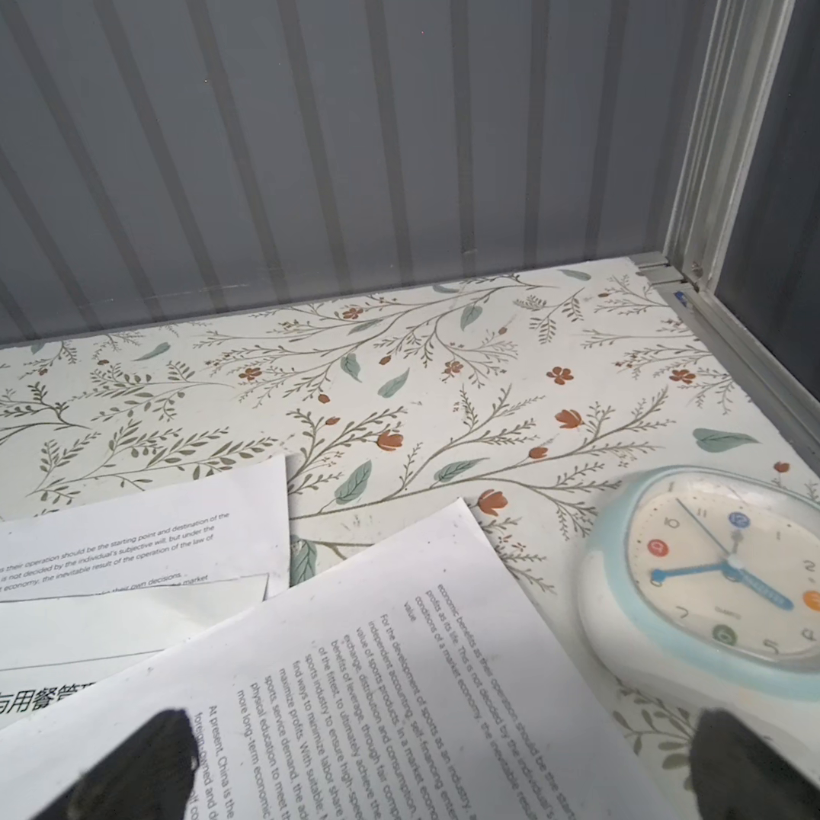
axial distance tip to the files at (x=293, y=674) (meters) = 0.09
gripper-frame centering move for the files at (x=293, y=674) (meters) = left: 0.06, down: 0.09
